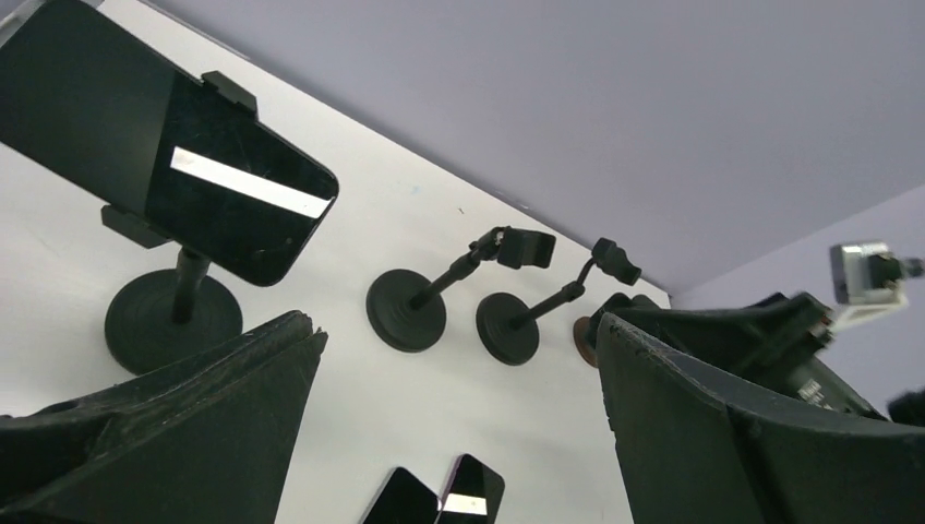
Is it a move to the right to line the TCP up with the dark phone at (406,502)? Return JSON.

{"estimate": false}

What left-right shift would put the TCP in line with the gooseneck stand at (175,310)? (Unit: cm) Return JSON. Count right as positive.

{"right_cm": -25.7}

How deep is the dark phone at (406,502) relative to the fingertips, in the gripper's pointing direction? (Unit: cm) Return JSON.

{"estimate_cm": 3.8}

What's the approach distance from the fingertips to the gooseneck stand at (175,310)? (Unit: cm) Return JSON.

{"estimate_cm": 14.8}

